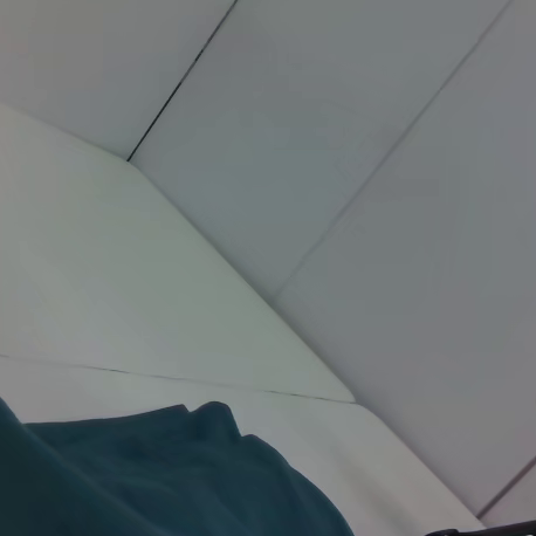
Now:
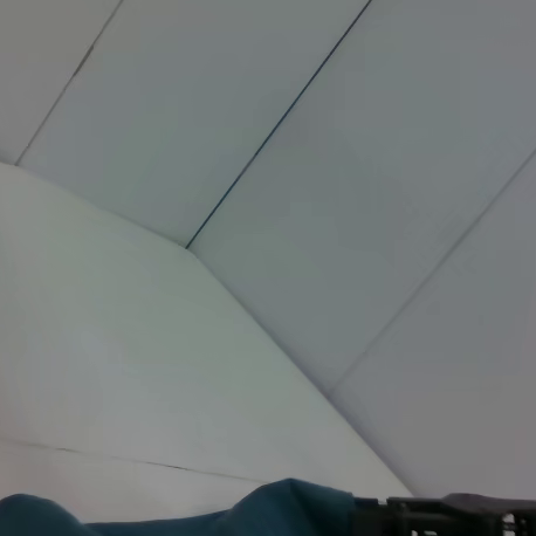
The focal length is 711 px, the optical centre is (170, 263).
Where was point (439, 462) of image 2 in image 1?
[376, 359]
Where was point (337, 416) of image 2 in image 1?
[279, 320]
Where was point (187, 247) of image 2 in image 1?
[129, 160]
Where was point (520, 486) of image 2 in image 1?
[452, 377]
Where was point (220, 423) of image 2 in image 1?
[161, 328]
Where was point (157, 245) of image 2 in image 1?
[96, 157]
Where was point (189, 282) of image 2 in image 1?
[130, 194]
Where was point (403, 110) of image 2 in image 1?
[342, 9]
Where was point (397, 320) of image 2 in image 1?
[336, 224]
